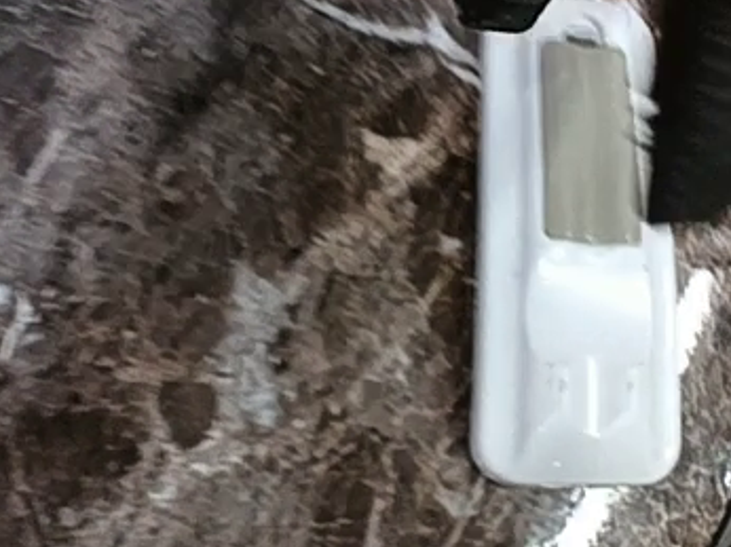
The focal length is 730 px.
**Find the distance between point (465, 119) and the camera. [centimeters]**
~19.5 cm

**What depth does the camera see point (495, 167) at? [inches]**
~6.8 in

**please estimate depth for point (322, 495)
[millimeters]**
~165 mm

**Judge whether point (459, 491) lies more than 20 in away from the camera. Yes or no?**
no

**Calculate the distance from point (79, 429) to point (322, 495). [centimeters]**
~6.2 cm

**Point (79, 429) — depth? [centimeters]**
~16.8 cm

